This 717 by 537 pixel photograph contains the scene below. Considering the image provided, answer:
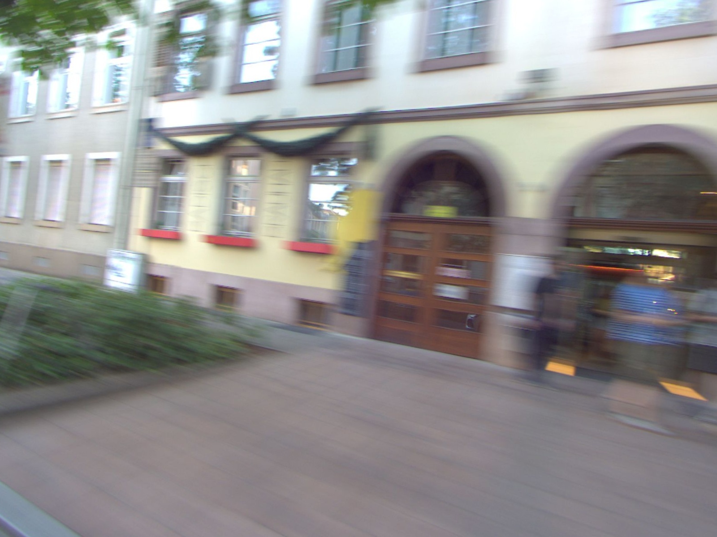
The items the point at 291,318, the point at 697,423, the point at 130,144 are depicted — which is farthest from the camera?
the point at 130,144

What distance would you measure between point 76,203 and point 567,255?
45.7 feet

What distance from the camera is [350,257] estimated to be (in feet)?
29.3

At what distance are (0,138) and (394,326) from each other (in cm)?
661

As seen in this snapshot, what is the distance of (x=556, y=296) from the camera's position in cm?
629

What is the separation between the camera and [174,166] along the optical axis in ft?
40.5

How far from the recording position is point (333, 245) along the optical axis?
9399mm

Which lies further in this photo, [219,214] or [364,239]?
[219,214]

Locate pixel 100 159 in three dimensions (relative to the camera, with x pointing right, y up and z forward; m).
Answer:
(-7.71, 3.13, 13.04)

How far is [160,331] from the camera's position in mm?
5120

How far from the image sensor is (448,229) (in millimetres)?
8423

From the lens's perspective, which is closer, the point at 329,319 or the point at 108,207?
the point at 329,319

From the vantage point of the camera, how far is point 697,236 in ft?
26.0

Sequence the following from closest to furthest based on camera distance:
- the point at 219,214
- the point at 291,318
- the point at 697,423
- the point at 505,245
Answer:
the point at 697,423
the point at 505,245
the point at 291,318
the point at 219,214

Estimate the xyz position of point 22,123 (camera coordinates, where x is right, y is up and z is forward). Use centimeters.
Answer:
(-1178, 488, 1522)

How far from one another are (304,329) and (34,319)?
5005 mm

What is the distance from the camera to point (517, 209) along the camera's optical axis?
7628mm

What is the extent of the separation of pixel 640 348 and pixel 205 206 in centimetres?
945

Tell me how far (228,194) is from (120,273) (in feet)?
12.5

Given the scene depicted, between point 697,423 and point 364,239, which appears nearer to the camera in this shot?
point 697,423

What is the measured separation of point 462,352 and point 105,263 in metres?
10.3

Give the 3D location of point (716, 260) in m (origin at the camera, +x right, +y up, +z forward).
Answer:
(5.65, 0.11, 7.19)

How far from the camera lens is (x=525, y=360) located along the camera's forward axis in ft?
21.2
